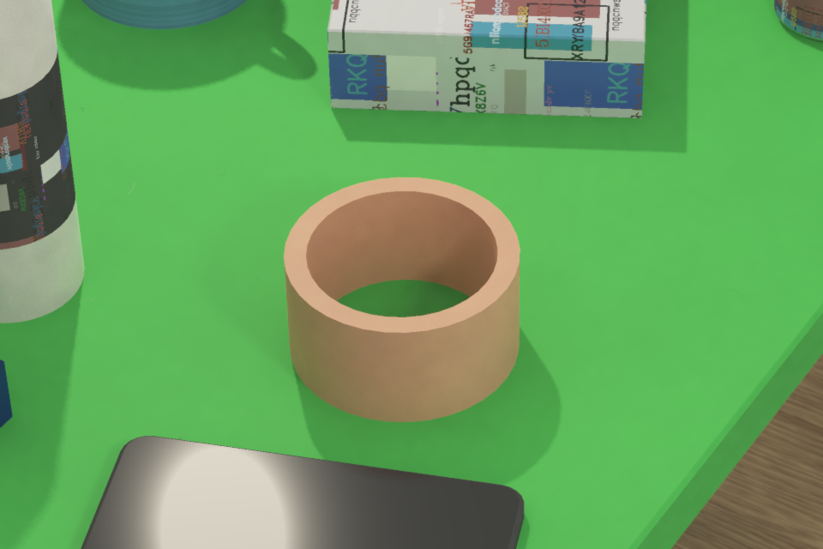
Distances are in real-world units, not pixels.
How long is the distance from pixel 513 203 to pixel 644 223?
57 millimetres

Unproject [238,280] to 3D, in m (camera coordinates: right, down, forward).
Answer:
(-0.072, 0.003, 1.224)

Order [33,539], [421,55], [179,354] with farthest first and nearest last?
1. [421,55]
2. [179,354]
3. [33,539]

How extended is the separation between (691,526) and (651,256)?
3.610 feet

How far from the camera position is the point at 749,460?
235.8 centimetres

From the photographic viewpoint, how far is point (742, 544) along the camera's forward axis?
7.511ft

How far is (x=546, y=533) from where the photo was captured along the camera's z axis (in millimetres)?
1112

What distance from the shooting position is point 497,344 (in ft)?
3.795

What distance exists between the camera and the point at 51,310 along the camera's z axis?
1211 millimetres

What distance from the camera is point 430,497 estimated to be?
1.116 m

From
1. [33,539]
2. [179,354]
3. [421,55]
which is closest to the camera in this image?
[33,539]

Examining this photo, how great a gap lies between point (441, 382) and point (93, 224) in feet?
0.628

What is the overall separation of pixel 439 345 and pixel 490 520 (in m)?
0.074

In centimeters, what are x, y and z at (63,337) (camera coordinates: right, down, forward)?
(-14.2, 2.6, 120.0)

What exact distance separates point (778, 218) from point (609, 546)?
206mm

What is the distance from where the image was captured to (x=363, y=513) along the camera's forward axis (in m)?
1.111

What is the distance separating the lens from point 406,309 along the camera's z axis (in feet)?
3.965

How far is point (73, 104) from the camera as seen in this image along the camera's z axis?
1315 millimetres

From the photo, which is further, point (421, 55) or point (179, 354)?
point (421, 55)

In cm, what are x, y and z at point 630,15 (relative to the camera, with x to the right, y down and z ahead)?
(9.6, -11.3, 128.3)

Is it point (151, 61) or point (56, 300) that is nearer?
point (56, 300)

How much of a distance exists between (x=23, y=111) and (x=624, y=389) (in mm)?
261
